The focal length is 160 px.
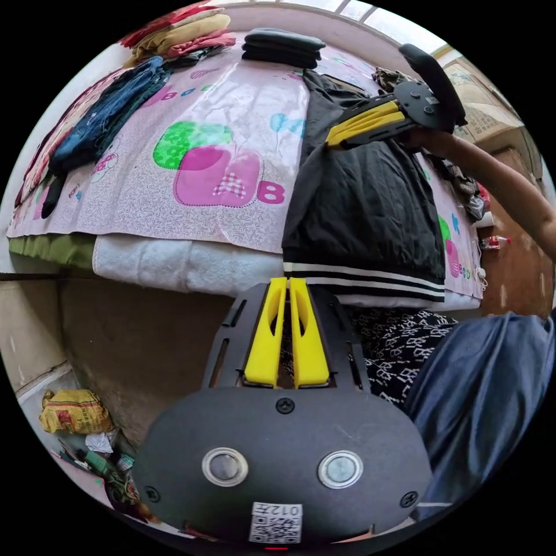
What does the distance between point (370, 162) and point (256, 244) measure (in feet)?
1.04

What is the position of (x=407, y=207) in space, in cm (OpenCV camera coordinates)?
(29.4, -17.5, 28.8)

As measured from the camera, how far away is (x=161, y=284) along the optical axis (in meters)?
0.22

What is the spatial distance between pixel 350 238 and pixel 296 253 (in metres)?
0.10

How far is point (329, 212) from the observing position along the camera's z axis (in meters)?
0.25

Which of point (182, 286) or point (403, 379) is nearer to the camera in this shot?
point (403, 379)

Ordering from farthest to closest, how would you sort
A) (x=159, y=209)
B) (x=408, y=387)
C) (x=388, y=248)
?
(x=388, y=248) > (x=159, y=209) > (x=408, y=387)

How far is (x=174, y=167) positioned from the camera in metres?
0.20

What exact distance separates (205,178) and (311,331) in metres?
0.27

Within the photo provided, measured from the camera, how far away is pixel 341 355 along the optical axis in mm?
69

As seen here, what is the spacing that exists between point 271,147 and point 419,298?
1.569 feet

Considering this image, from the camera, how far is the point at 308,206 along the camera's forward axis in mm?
239

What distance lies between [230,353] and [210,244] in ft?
0.61

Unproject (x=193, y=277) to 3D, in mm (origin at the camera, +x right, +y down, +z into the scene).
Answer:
(-132, -9, 222)

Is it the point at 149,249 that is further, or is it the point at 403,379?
the point at 149,249

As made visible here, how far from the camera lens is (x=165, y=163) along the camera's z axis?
0.19 m

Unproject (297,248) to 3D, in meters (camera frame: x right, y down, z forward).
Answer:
(0.023, -0.052, 0.238)

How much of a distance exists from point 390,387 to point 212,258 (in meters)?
0.31

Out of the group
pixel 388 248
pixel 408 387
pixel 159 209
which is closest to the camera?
pixel 408 387

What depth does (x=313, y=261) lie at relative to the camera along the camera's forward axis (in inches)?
9.71

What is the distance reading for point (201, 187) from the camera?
0.686 ft

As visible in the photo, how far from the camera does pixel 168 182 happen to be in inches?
7.73
